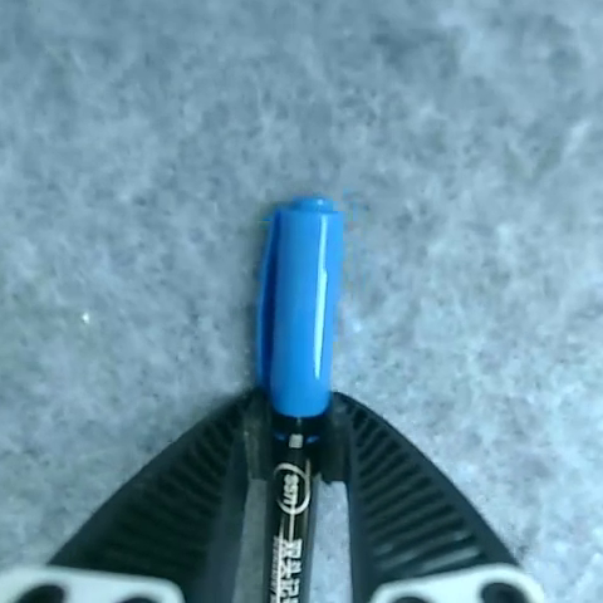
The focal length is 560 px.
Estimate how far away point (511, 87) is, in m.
0.118
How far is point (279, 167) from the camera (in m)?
0.121
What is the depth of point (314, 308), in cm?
12.0
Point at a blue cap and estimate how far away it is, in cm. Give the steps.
Location: (300, 279)
Edge pixels: (288, 414), (308, 198)
Size in the image = √((308 − 288)² + (414 − 198)²) = 217 px
True size ≈ 4.6 cm
Depth = focal length × true size ÷ size in the image = 560 × 4.6 ÷ 217 = 11.9 cm
